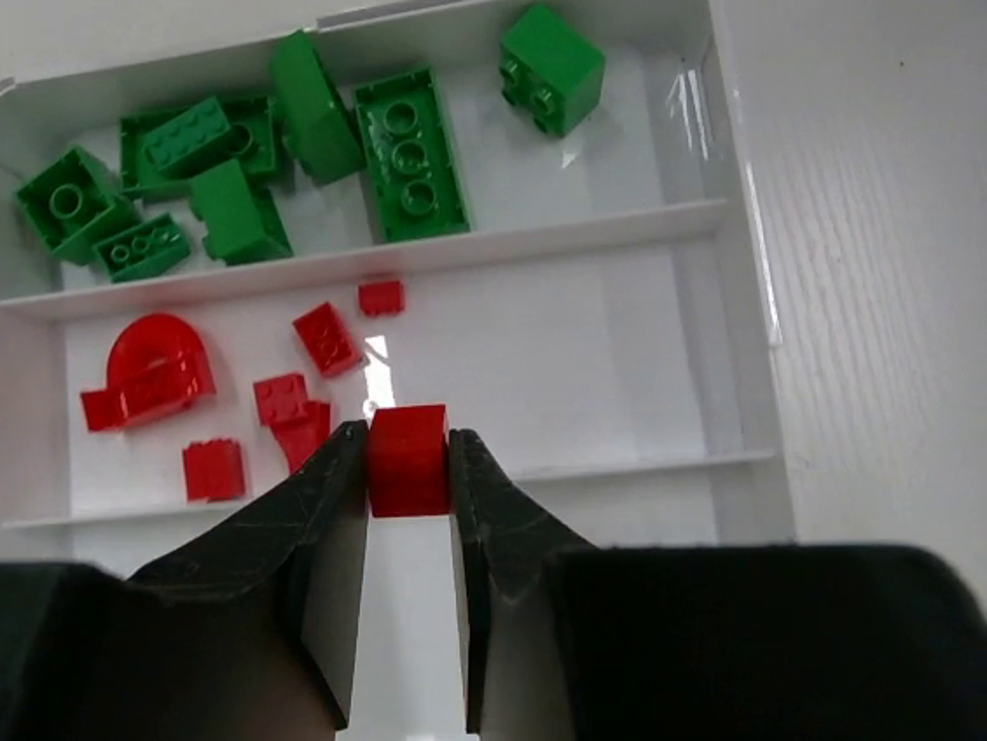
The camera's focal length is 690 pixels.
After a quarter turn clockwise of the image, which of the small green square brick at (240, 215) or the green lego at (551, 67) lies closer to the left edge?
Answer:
The small green square brick.
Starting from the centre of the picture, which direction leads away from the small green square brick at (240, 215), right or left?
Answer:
Right.
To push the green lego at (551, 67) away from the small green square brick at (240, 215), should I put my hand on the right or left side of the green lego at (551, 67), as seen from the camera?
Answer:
Left.
